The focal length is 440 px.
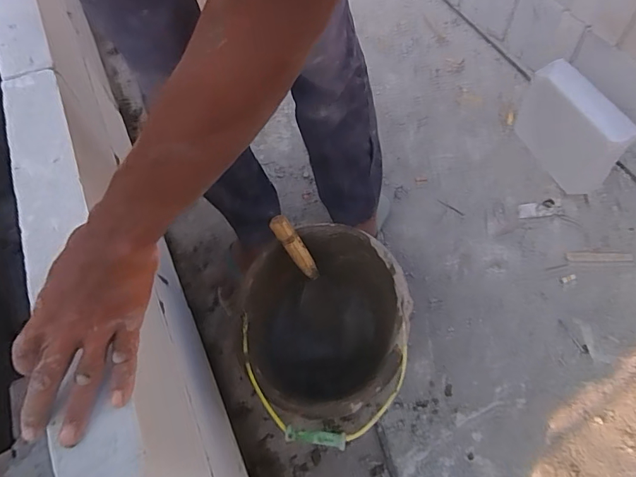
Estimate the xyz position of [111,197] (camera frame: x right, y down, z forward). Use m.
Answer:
(-0.165, -0.035, 0.366)

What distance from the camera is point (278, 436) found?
0.797m

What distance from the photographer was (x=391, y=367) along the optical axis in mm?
636

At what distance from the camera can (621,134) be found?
0.822 m

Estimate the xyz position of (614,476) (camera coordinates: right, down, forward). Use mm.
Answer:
(479, 380, 698)

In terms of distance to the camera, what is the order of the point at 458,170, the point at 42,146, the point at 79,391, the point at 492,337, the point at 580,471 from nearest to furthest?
the point at 79,391 < the point at 42,146 < the point at 580,471 < the point at 492,337 < the point at 458,170

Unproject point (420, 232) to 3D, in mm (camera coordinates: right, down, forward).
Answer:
(231, -17, 956)

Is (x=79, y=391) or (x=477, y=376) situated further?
(x=477, y=376)

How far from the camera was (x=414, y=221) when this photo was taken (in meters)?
0.972

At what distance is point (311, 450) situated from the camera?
2.558 ft

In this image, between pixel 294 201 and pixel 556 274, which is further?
pixel 294 201

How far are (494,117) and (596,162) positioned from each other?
1.032 ft

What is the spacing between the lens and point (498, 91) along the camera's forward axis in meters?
1.127

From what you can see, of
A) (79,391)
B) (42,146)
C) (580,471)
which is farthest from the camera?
(580,471)

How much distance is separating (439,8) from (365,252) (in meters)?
1.011

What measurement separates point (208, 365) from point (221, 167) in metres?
0.588

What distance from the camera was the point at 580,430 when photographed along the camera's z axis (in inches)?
28.84

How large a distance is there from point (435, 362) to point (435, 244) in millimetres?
249

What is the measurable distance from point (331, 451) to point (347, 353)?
6.34 inches

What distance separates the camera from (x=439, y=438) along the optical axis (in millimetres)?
761

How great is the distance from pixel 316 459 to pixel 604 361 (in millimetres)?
545

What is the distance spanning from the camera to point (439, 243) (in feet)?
3.078

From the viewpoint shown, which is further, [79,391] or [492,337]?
[492,337]
